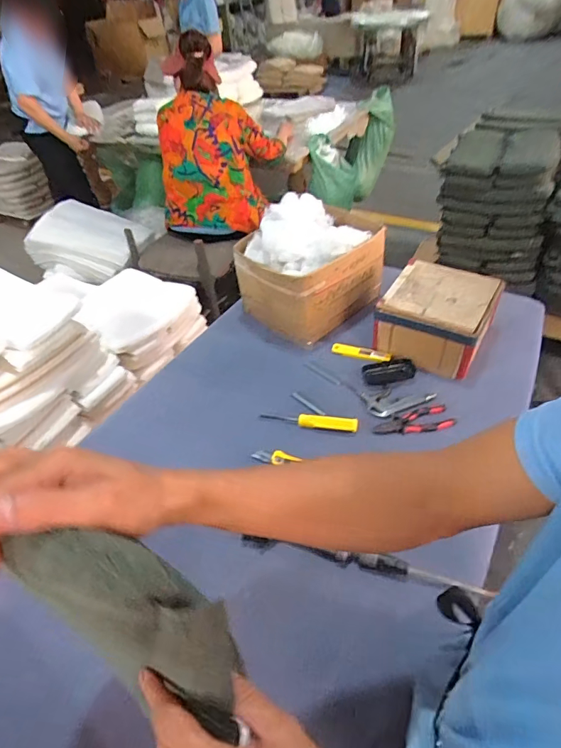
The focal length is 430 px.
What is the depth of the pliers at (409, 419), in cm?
82.1
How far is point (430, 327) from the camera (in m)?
0.89
